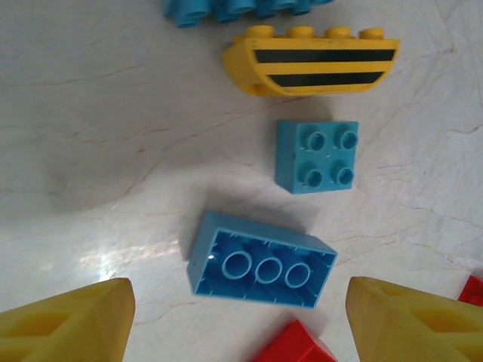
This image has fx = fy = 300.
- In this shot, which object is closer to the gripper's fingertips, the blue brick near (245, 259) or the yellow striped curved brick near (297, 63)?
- the blue brick
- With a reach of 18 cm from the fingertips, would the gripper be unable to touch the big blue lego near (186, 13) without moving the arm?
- no
